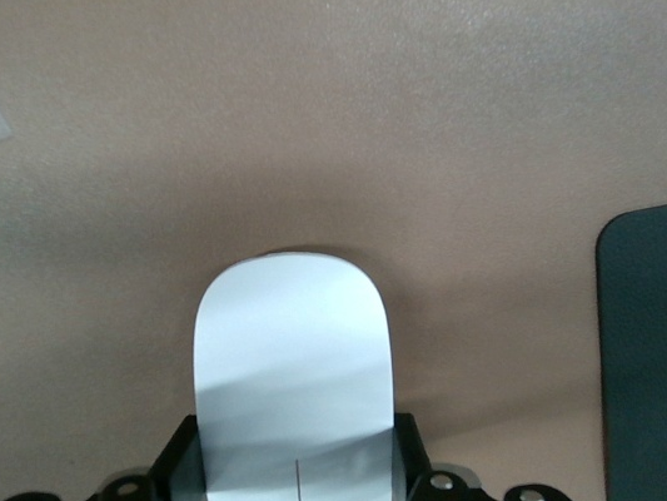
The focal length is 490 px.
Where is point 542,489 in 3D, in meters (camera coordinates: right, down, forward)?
(0.046, 0.052, 0.106)

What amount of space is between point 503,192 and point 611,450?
104 mm

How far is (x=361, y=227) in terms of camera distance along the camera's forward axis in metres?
0.15

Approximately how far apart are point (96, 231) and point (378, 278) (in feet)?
0.28

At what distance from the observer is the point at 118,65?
0.442 feet

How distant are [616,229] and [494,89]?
0.198ft

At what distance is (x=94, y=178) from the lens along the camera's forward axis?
14.1cm

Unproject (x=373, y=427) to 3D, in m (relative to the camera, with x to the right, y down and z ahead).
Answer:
(0.012, 0.053, 0.144)

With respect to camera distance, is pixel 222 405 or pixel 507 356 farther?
pixel 507 356

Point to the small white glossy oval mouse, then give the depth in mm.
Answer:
(295, 412), 140 mm

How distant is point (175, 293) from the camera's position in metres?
0.15

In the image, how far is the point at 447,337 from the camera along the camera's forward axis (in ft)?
0.52

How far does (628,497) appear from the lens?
0.18 m

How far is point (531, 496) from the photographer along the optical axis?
10.4 cm

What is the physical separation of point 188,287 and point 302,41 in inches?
3.16

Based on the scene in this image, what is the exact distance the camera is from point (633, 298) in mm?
160

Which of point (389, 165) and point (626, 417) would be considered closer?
point (389, 165)
